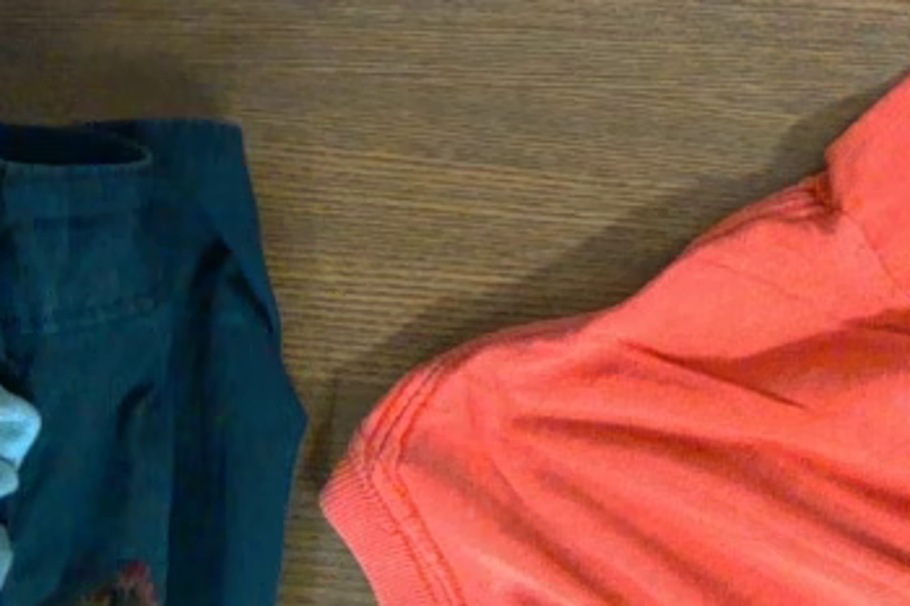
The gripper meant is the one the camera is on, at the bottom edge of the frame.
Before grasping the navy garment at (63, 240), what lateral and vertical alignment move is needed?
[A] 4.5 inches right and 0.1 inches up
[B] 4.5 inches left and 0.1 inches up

B

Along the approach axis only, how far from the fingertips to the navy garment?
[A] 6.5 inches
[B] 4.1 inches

B

